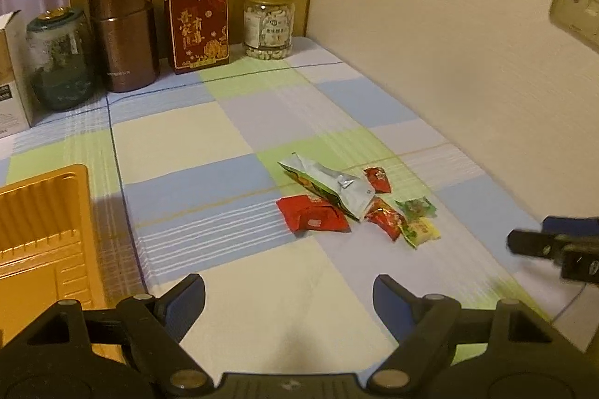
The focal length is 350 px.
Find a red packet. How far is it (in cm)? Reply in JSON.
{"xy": [313, 216], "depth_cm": 34.9}
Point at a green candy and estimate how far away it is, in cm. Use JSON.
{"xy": [416, 209], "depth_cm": 37.2}
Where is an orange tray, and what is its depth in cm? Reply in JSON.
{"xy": [16, 246], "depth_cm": 29.8}
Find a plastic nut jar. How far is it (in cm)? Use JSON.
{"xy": [269, 23], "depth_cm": 59.6}
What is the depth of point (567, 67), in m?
0.292
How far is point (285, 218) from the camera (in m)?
0.354
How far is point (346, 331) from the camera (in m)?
0.281
